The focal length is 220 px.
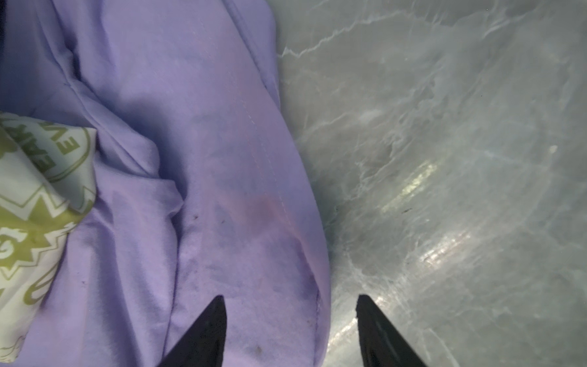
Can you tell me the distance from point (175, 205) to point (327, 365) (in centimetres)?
12.1

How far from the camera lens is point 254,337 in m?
0.120

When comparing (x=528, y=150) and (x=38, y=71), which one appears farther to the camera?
(x=38, y=71)

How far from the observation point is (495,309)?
0.348 feet

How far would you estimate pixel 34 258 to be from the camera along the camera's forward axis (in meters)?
0.117

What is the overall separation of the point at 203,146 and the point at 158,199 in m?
0.036

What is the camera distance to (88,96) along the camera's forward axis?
121 mm

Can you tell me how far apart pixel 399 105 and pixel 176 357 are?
0.404 ft

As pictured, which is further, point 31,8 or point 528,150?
point 31,8

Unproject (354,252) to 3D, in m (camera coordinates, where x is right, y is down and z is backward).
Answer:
(0.032, 0.034, -0.117)

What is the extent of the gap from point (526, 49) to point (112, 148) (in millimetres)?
198

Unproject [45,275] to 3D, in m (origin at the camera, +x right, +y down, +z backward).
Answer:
(-0.146, 0.051, -0.129)

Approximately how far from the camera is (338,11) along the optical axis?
0.345 ft

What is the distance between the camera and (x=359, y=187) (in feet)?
0.369

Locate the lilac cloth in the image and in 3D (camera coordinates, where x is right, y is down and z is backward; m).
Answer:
[205,143], at (-0.051, -0.022, -0.127)

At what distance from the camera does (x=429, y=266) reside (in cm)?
11.0

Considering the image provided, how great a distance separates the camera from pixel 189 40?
0.122 metres

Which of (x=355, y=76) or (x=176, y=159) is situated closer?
(x=355, y=76)
